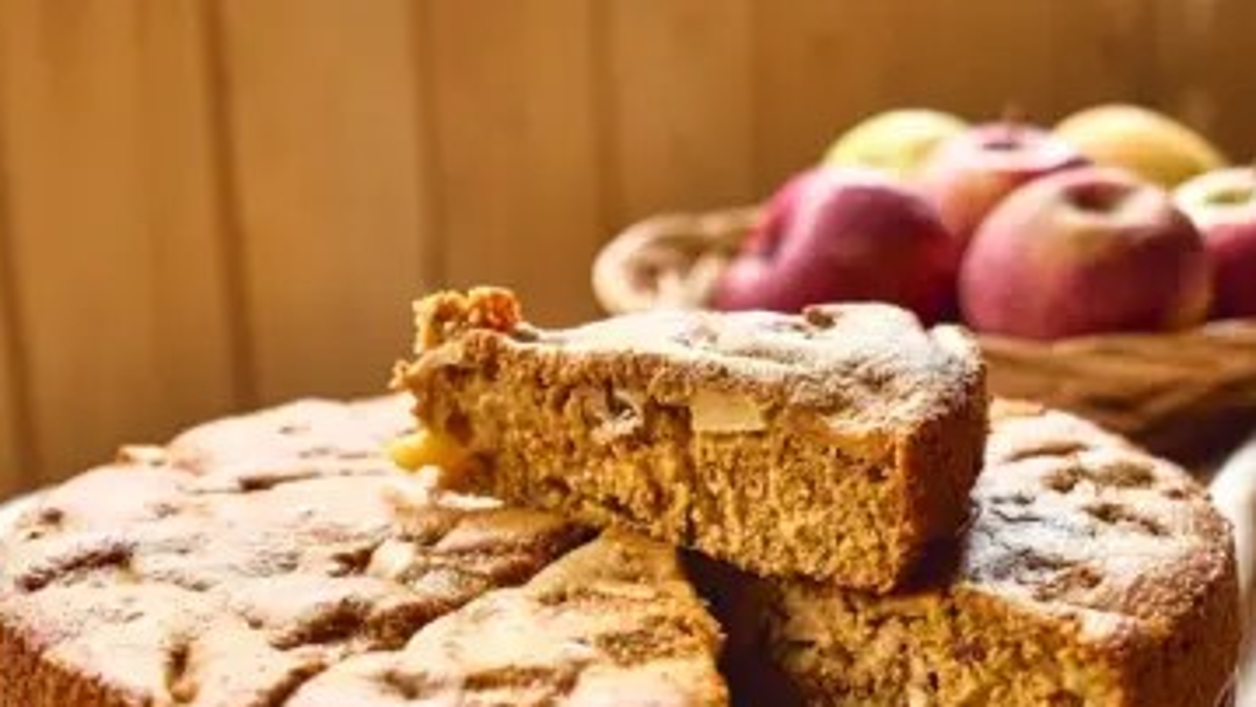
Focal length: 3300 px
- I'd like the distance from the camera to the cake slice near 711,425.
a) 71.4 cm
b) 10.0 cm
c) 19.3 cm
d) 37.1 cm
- a)
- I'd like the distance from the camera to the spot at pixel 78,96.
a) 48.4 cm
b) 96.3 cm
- b)
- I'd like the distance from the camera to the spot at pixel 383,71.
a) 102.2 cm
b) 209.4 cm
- a)
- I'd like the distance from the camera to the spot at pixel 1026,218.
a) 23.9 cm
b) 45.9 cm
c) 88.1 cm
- c)
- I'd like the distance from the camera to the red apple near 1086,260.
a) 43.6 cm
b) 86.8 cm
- b)
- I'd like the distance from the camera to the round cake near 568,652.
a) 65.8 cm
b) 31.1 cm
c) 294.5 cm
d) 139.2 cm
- a)
